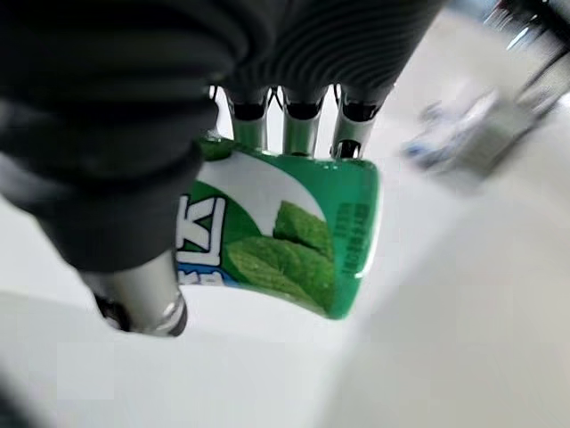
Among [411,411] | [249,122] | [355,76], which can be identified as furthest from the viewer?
[411,411]

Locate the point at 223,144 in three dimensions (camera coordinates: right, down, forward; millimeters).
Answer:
(-20, -34, 114)

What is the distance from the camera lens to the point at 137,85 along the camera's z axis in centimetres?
4.6

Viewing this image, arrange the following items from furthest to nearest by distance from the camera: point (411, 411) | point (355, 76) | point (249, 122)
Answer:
point (411, 411) → point (249, 122) → point (355, 76)

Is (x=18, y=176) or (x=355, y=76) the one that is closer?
(x=18, y=176)

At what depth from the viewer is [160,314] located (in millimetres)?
83

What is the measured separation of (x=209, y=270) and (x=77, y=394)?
14.4 cm

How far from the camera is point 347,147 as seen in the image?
5.48 inches

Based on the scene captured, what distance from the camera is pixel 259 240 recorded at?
11.0 cm

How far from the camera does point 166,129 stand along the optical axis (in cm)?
5.3

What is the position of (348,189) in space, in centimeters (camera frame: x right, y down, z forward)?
(3.0, -1.5, 10.9)

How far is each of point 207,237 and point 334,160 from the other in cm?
5.8

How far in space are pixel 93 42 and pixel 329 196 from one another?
3.35 inches

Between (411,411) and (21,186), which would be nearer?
(21,186)

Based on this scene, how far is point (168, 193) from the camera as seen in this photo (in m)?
0.06

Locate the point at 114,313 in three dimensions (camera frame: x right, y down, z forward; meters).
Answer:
(-0.044, 0.024, 0.079)

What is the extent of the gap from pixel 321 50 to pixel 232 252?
0.07 metres

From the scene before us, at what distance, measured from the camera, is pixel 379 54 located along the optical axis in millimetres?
74

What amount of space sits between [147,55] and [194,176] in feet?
0.09

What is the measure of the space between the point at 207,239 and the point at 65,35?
80mm

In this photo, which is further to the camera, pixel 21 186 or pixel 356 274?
pixel 356 274

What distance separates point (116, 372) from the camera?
0.19m

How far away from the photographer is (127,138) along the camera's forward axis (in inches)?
1.96
